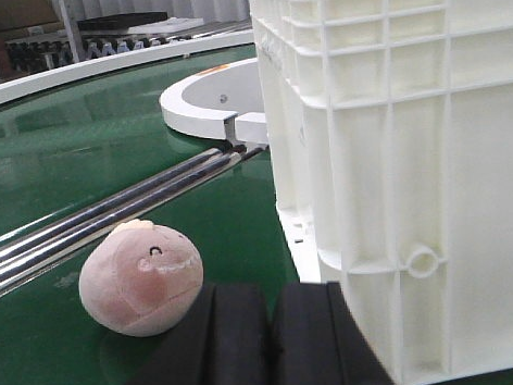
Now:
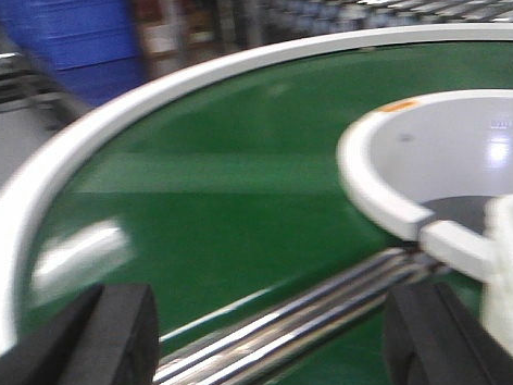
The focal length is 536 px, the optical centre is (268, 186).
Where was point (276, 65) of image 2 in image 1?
[97, 76]
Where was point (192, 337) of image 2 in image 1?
[6, 237]
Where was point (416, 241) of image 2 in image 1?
[227, 139]
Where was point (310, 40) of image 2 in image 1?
[129, 53]
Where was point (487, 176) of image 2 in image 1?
hidden
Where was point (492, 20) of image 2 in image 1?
hidden
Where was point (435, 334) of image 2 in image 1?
on the gripper
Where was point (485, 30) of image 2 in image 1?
hidden
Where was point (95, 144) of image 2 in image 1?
out of view
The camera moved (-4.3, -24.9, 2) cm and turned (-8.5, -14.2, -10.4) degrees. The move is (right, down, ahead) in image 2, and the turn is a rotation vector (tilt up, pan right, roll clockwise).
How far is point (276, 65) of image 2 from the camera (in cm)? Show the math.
In image 1: (97, 76)
Lens distortion: small
Corrected for the turn = (97, 76) rotated by (8.5, 14.2, 10.4) degrees = (260, -21)
Shift in y = -21 - 65 = -86 px
Pixels from centre = -21 - 186 = -207 px
Depth = (focal length * move down - pixels from centre * move ahead) / shift = (536 * (-24.9) - (-207) * 2) / (-86) = (-13346.4 - (-414)) / (-86) = -12932.4 / (-86) = 150.4 cm
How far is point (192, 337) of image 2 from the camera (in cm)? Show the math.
In image 1: (6, 237)
Lens distortion: small
Corrected for the turn = (6, 237) rotated by (8.5, 14.2, 10.4) degrees = (157, 124)
Shift in y = 124 - 337 = -213 px
Pixels from centre = 124 - 186 = -62 px
Depth = (focal length * move down - pixels from centre * move ahead) / shift = (536 * (-24.9) - (-62) * 2) / (-213) = (-13346.4 - (-124)) / (-213) = -13222.4 / (-213) = 62.1 cm
